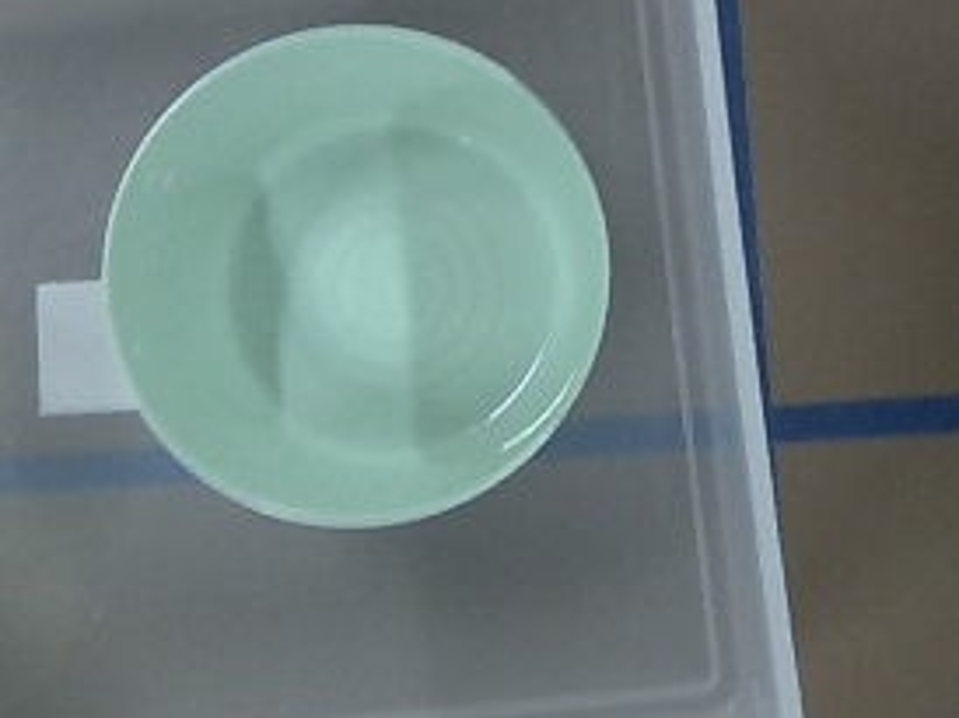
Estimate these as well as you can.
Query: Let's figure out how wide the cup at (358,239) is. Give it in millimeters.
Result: around 121 millimeters
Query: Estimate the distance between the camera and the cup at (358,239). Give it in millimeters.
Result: around 431 millimeters
